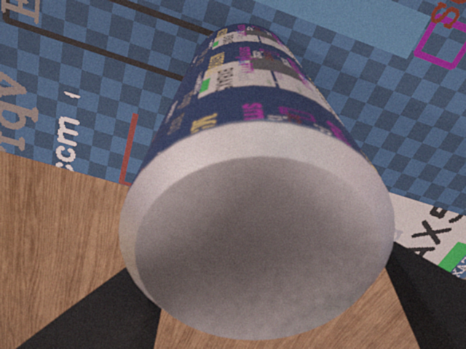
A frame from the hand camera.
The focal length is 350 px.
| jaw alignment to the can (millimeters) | left 8 and up 37 |
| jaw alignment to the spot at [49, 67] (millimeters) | left 108 and up 27 |
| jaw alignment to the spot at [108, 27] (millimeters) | left 74 and up 46 |
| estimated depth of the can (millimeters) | 57 |
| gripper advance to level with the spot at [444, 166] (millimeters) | 106 |
